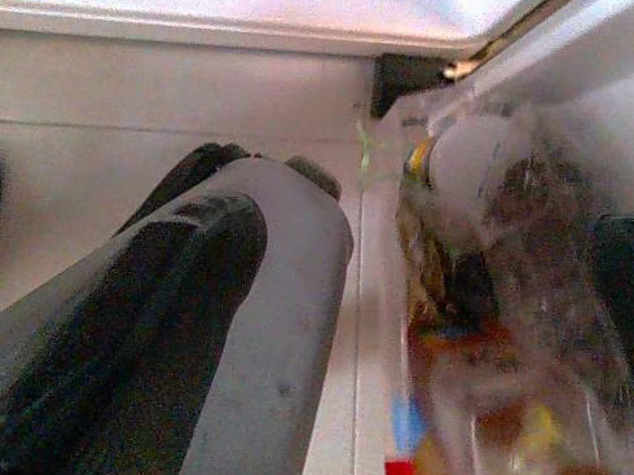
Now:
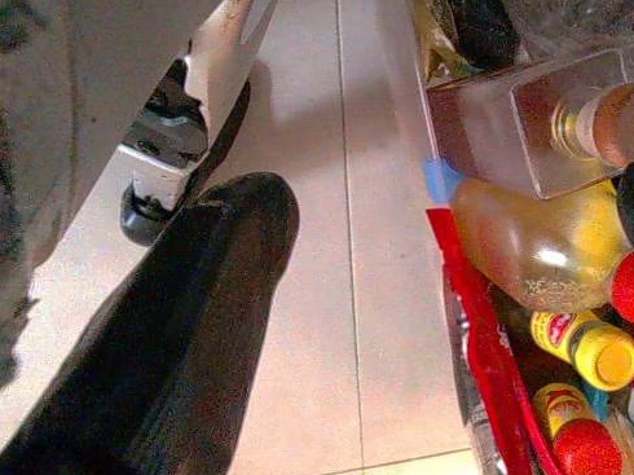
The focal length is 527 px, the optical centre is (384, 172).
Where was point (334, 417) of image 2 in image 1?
out of view
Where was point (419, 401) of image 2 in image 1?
out of view
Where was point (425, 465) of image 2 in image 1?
out of view
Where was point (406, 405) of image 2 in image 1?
out of view
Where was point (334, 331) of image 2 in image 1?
out of view
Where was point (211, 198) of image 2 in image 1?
on the gripper
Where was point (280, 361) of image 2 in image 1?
out of view
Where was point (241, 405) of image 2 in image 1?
on the gripper
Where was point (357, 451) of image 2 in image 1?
out of view
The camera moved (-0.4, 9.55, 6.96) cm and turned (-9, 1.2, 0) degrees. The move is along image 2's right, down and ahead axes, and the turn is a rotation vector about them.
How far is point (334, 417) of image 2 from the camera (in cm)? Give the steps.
Same point in image 1: out of view, so can't triangulate
Depth by eye ≈ 62.5 cm
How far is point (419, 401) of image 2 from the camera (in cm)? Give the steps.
Same point in image 1: out of view, so can't triangulate
Depth by eye ≈ 64.7 cm
